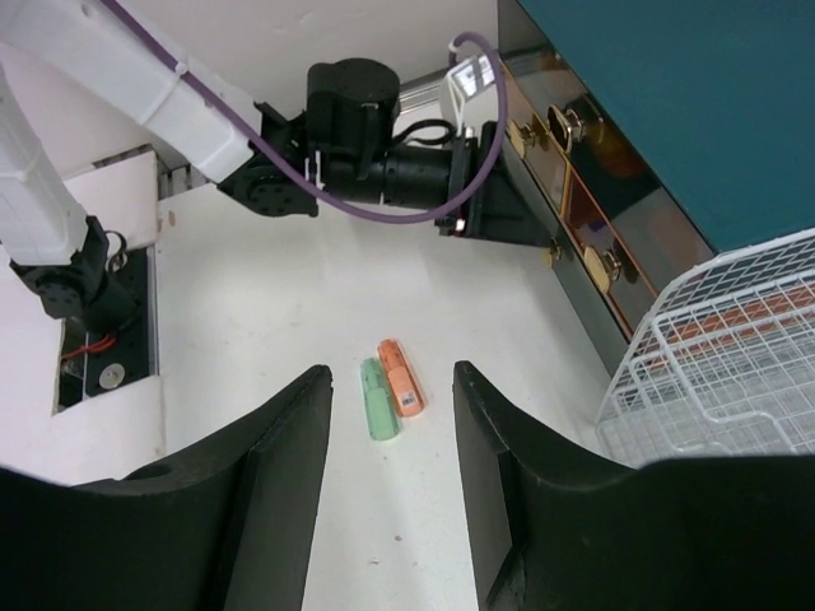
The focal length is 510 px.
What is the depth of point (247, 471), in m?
0.074
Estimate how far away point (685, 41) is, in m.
0.350
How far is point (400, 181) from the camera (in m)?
0.418
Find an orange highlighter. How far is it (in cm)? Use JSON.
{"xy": [400, 378], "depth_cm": 49.1}
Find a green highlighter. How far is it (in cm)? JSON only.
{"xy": [383, 423], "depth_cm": 47.3}
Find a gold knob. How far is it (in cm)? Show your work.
Position in the image: (604, 266)
Edge pixels: (592, 247), (613, 281)
Span in pixels = √((613 − 592)² + (281 − 247)²) = 40 px
True span ≈ 3.2 cm
Depth = focal length × true span / span in pixels = 510 × 3.2 / 40 = 40.8 cm
